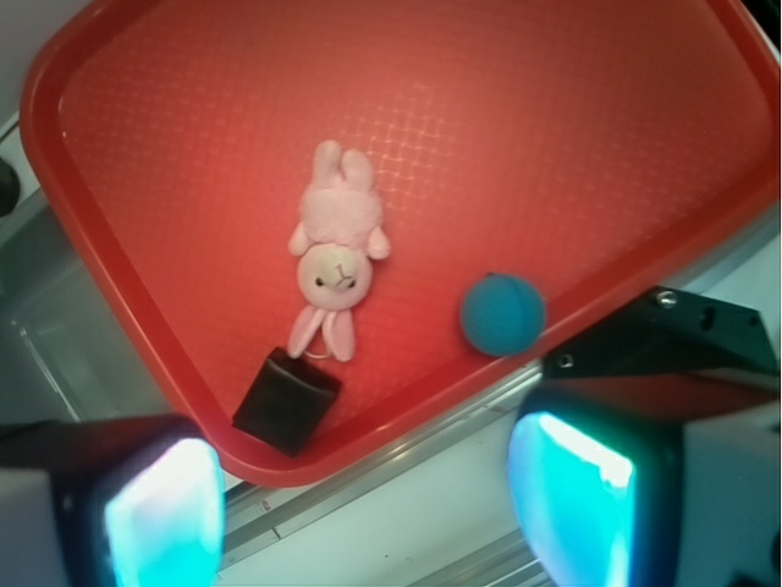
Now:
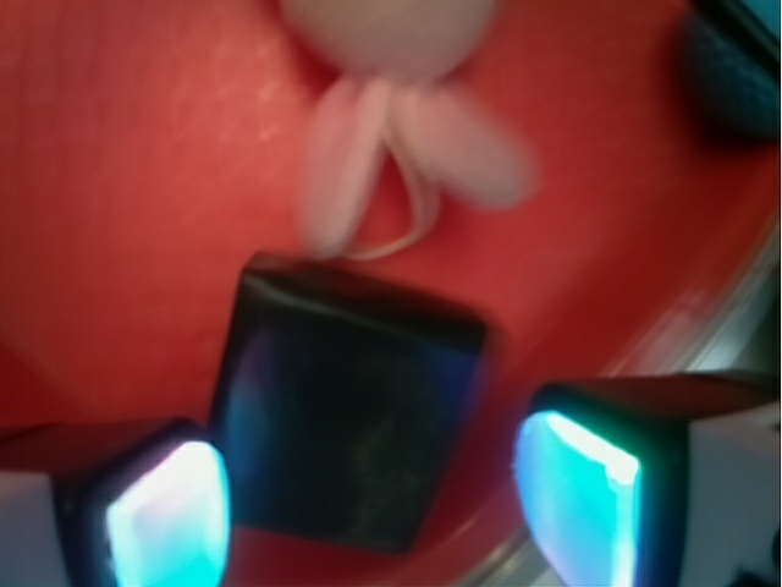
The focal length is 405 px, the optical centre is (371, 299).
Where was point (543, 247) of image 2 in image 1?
[386, 370]
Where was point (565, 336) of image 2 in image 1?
[384, 408]
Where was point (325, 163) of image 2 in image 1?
[300, 328]
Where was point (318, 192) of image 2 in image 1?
[296, 336]
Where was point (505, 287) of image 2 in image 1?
[367, 382]
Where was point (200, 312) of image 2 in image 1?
[253, 359]
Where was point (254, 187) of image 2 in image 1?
[282, 322]
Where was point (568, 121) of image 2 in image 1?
[408, 323]
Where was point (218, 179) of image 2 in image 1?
[271, 316]
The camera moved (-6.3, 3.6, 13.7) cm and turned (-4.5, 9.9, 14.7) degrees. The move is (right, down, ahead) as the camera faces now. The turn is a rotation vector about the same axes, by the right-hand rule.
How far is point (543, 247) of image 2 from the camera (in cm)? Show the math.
Same point in image 1: (386, 370)
Lens distortion: small
Corrected for the turn = (386, 370) rotated by (4.5, -9.9, -14.7) degrees = (330, 341)
Shift in x = 330 - 543 = -213 px
Pixels from centre = 330 - 371 = -41 px
Depth = (focal length · move right - pixels from centre · move ahead) / shift = (405 · (-6.3) - (-41) · 13.7) / (-213) = (-2551.5 - (-561.7)) / (-213) = -1989.8 / (-213) = 9.3 cm
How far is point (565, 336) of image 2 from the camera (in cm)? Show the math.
Same point in image 1: (384, 408)
Lens distortion: small
Corrected for the turn = (384, 408) rotated by (4.5, -9.9, -14.7) degrees = (338, 377)
Shift in x = 338 - 565 = -227 px
Pixels from centre = 338 - 371 = -33 px
Depth = (focal length · move right - pixels from centre · move ahead) / shift = (405 · (-6.3) - (-33) · 13.7) / (-227) = (-2551.5 - (-452.1)) / (-227) = -2099.4 / (-227) = 9.2 cm
